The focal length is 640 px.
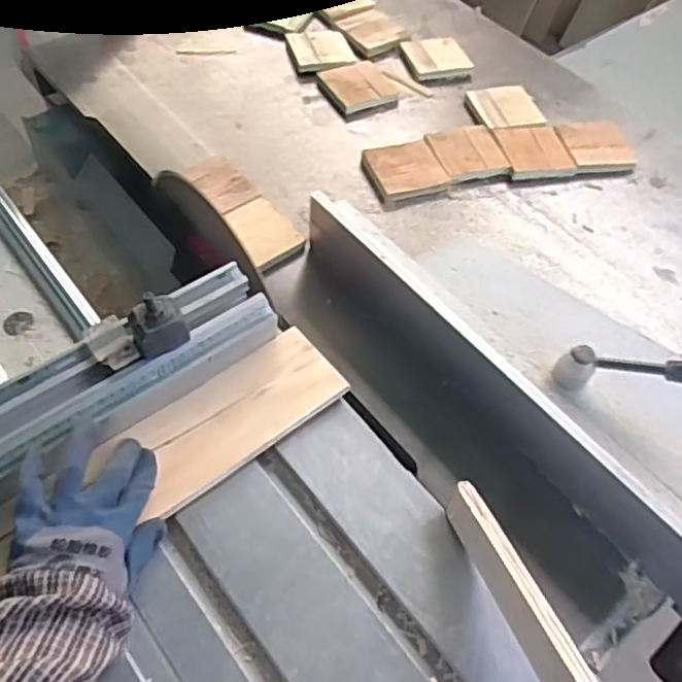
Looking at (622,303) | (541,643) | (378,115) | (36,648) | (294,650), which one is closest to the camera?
(36,648)

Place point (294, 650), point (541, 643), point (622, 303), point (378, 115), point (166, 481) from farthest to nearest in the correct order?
point (378, 115), point (622, 303), point (166, 481), point (294, 650), point (541, 643)

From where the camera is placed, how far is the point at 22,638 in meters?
0.409

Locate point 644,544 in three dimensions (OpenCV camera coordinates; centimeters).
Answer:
(25.9, 17.4, 54.9)

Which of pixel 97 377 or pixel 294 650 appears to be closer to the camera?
pixel 294 650

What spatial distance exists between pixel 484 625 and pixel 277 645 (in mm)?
168

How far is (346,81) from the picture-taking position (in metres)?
0.928

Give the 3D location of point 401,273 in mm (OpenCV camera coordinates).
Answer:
(60, -67, 642)

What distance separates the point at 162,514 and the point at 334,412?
18.5cm

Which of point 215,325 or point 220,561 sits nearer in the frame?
point 220,561

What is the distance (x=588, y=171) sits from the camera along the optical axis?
861mm

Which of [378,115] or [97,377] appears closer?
[97,377]

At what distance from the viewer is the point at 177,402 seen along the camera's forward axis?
0.600 metres

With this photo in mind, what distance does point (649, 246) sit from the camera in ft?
2.586

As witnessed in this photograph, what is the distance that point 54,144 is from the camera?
0.954 metres

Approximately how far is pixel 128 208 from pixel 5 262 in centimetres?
17.5

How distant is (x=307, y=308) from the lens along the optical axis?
71.3 centimetres

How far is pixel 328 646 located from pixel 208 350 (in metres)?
0.275

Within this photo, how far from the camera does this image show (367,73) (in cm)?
94.7

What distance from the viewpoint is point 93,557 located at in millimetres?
470

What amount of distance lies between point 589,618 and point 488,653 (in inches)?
3.70

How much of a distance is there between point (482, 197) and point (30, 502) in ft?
2.021

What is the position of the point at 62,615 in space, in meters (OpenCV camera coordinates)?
(-0.189, 0.186, 0.436)
